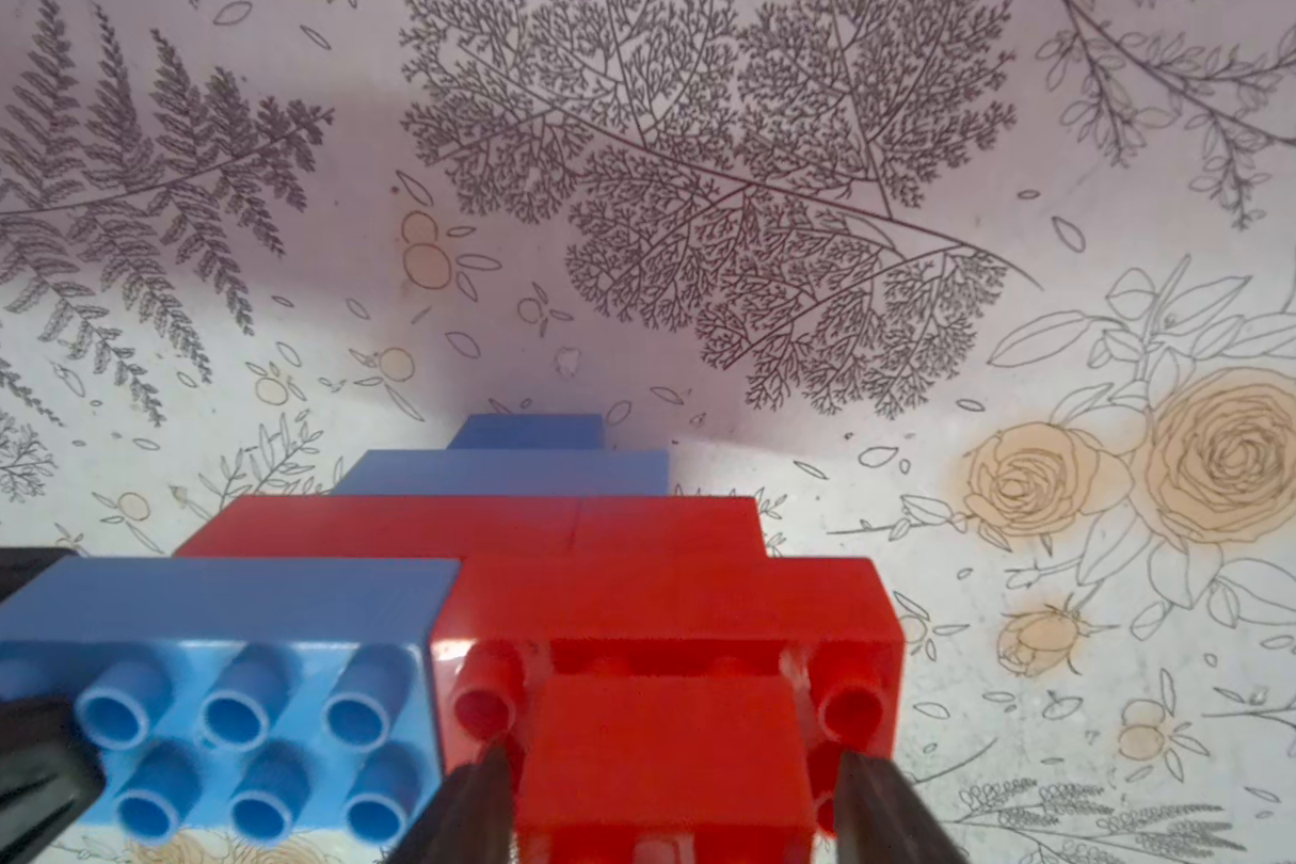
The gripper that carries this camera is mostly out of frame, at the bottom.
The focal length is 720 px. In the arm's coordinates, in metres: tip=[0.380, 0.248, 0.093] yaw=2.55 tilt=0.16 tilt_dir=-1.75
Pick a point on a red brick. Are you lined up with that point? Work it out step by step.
Red brick: at (665, 838)
Spot straight below the gripper: (703, 818)
Error right in the image ≈ -0.004 m
Error up in the image ≈ 0.012 m (measured parallel to the ground, though from here the point appears below the landing spot)
Image right, in the arm's axes = (cos(yaw), sin(yaw)) = (cos(2.55), sin(2.55)) = (-0.830, 0.558)
Image up, in the arm's axes = (-sin(yaw), cos(yaw)) = (-0.558, -0.830)
Move = error right · image right + error up · image up = -0.004 · (-0.830, 0.558) + 0.012 · (-0.558, -0.830) = (-0.003, -0.012) m
Target = tip + move = (0.380, 0.248) + (-0.003, -0.012) = (0.377, 0.236) m
Distance to move = √((-0.003)² + (-0.012)²) = 0.012 m
Lined up (within 0.02 m)? 0.012 < 0.02, so yes
